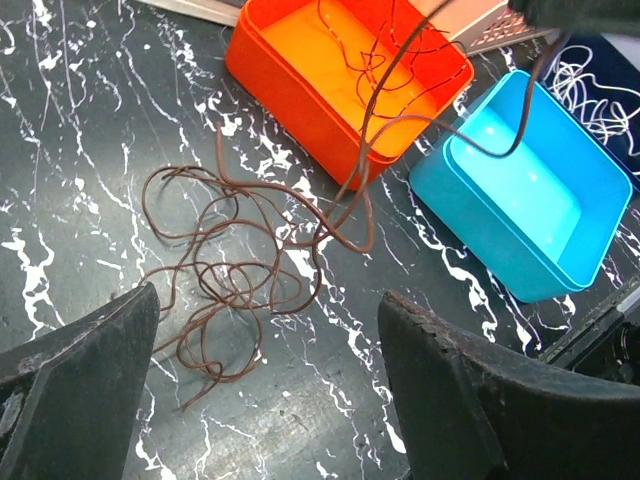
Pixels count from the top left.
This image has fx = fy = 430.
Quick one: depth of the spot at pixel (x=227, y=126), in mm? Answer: roughly 375 millimeters
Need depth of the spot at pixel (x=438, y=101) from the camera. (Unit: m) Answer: roughly 0.495 meters
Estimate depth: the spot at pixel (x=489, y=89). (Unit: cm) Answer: roughly 47.9 centimeters
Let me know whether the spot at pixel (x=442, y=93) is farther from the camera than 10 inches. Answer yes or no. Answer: yes
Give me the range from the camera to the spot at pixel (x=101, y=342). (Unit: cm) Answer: roughly 9.6 centimeters
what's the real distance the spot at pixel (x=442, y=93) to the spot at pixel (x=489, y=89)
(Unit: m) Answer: roughly 0.047 meters
